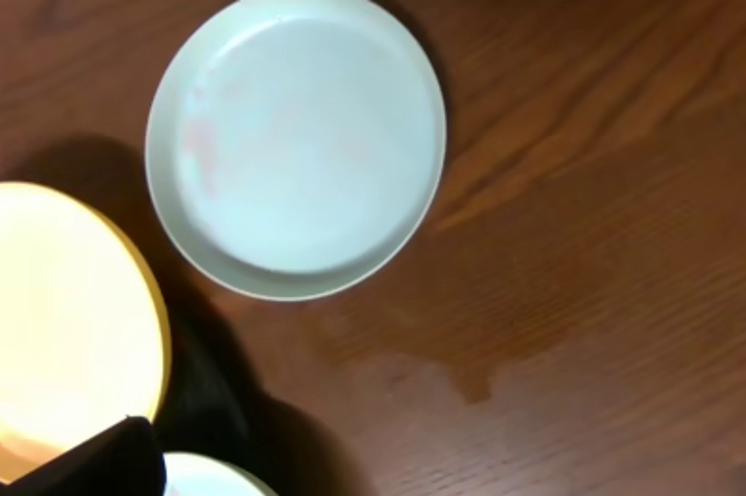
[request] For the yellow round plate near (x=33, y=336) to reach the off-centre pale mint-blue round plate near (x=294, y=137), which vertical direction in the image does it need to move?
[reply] Up
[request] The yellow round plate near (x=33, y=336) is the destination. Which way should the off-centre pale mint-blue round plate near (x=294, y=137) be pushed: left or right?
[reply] Left
